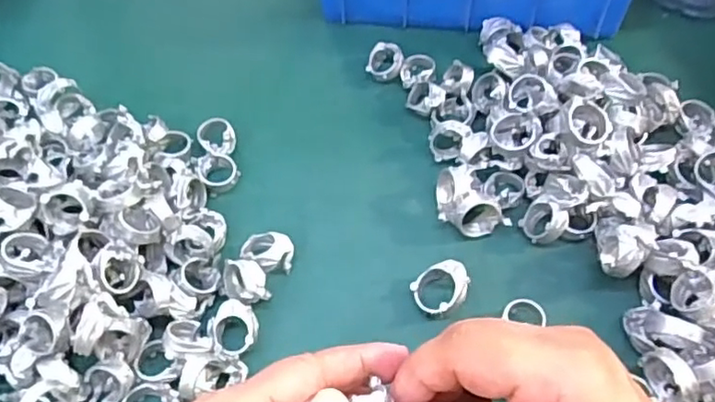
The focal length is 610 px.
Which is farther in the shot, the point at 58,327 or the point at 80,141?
the point at 80,141

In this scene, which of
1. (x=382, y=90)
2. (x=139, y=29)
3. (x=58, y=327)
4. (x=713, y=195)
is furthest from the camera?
(x=139, y=29)

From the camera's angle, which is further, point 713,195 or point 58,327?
point 713,195

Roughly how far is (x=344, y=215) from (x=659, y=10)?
30.4 cm

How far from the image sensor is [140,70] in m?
0.456

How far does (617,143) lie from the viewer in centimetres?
35.5

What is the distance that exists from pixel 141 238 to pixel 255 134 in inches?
4.64

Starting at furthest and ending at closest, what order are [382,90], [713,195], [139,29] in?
1. [139,29]
2. [382,90]
3. [713,195]

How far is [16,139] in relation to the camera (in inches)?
14.46

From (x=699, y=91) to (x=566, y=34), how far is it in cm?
10.2

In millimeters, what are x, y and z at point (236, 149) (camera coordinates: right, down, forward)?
(-81, -34, 405)

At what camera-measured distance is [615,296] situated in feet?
1.112

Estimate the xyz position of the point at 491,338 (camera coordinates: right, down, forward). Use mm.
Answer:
(46, 47, 208)

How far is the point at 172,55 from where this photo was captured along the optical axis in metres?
0.467

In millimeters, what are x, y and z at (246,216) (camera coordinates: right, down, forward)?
(-69, 9, 377)

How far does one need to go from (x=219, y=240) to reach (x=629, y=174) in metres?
0.243

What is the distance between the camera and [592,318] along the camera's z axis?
335 mm

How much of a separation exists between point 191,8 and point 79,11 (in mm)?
89

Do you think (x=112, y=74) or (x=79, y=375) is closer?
(x=79, y=375)

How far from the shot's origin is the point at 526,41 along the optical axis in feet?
1.392

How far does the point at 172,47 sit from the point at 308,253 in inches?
8.60

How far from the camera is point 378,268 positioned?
1.153 feet

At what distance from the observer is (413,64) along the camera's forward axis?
1.412 ft
